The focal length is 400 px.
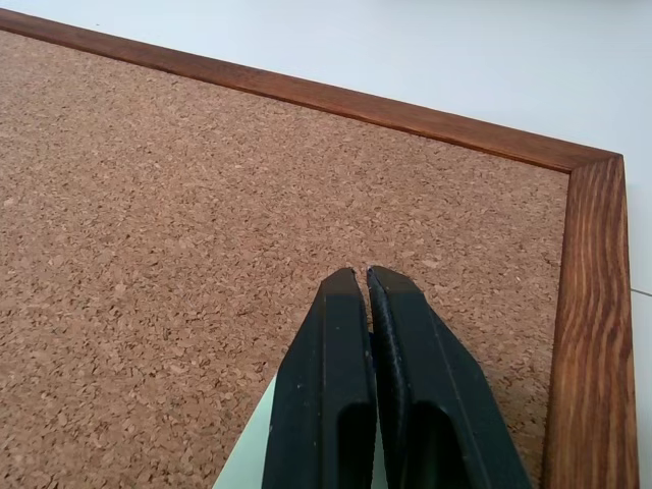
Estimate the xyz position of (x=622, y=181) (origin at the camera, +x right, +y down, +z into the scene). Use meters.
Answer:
(0.108, -0.023, 0.142)

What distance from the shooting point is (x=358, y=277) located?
0.387ft

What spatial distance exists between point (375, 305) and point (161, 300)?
2.44 inches

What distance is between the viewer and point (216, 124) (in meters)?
0.166

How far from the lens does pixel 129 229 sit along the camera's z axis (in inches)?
5.06

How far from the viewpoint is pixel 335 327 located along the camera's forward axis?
0.073 meters

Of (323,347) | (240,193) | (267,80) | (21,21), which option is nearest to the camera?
(323,347)

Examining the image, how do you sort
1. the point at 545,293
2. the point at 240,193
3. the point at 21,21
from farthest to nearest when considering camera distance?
the point at 21,21, the point at 240,193, the point at 545,293

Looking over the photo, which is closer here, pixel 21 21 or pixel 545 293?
pixel 545 293

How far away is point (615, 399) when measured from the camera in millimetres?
93

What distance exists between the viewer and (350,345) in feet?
0.224

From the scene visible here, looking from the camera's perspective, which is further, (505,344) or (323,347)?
(505,344)

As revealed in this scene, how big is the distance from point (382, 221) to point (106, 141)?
11.4 centimetres

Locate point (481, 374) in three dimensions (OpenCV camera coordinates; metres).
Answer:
(0.026, 0.022, 0.066)

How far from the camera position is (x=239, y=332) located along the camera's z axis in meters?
0.106

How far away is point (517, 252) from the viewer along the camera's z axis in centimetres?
12.5

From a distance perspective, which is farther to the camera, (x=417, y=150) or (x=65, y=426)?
(x=417, y=150)

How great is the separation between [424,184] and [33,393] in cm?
13.0

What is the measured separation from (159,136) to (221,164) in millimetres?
33

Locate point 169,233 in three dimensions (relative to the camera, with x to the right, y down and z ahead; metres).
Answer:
(-0.049, -0.004, 0.128)

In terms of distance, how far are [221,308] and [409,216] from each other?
0.067 metres

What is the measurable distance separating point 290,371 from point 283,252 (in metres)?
0.059

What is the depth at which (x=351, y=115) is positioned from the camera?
170mm
